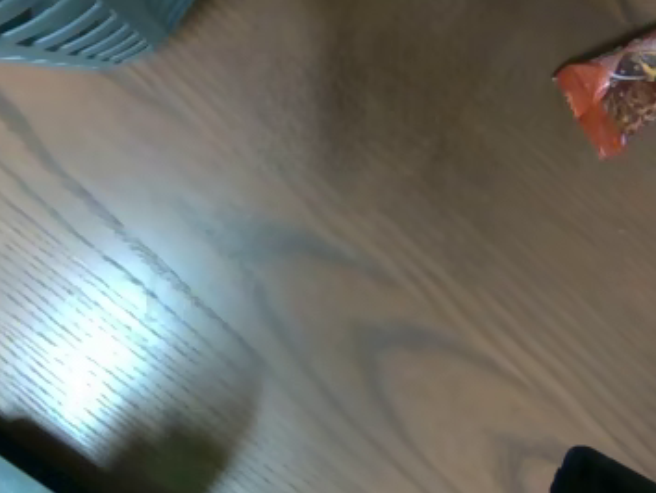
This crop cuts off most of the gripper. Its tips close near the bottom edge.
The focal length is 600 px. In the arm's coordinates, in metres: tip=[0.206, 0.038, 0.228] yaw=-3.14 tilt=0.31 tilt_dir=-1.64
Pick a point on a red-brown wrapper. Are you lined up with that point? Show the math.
Red-brown wrapper: pixel (634, 82)
Where the gripper would land: (251, 266)
Offset right in the picture ≈ 0.194 m
Offset up in the picture ≈ 0.100 m
Picture right, in the arm's axes = (cos(yaw), sin(yaw)) = (cos(-3.14), sin(-3.14)) = (-1.000, -0.002)
Picture up, in the arm's axes = (-sin(yaw), cos(yaw)) = (0.002, -1.000)
Move = offset right × picture right + offset up × picture up = 0.194 × (-1.000, -0.002) + 0.100 × (0.002, -1.000) = (-0.194, -0.100) m
New position = tip + move = (0.206, 0.038) + (-0.194, -0.100) = (0.012, -0.062) m
Length of the move = √((-0.194)² + (-0.100)²) = 0.218 m
Lined up (within 0.02 m)? 0.218 ≥ 0.02, so no
